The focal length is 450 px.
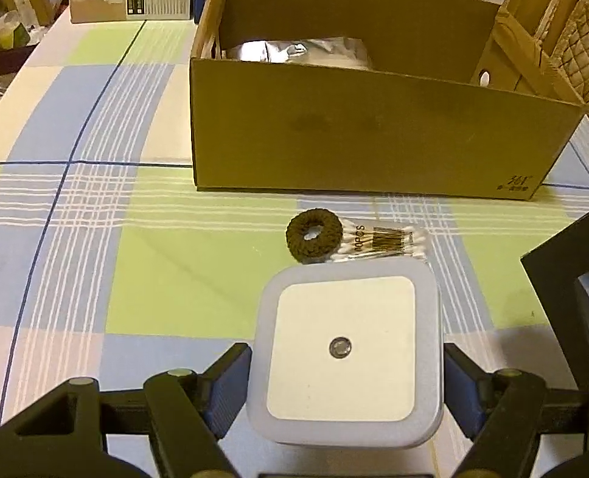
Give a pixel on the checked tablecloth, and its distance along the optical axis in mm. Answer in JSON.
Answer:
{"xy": [43, 270], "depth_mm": 321}

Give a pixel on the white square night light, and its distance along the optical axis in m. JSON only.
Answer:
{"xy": [345, 366], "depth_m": 0.129}

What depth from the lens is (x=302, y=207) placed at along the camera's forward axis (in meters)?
0.39

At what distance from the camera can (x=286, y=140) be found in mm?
352

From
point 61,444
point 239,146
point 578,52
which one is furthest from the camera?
point 578,52

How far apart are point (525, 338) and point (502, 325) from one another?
0.02m

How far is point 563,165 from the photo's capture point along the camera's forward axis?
483 mm

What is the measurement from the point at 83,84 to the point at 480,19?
477mm

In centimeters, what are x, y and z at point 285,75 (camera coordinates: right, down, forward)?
(-0.8, -11.4, 30.3)

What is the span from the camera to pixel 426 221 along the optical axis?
0.40 meters

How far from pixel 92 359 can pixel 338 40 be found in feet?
1.29

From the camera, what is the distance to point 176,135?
0.43m

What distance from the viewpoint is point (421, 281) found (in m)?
0.13

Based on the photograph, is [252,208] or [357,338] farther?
[252,208]

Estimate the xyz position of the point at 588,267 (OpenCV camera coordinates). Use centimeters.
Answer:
(15.2, 1.5, 20.1)

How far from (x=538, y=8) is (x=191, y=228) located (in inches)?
31.26

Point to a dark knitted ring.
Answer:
(314,237)

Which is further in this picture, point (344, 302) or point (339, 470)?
point (339, 470)

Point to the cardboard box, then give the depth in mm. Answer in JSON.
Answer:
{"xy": [372, 143], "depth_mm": 358}

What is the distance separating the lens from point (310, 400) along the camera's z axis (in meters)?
0.13

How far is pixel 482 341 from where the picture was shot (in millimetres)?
324
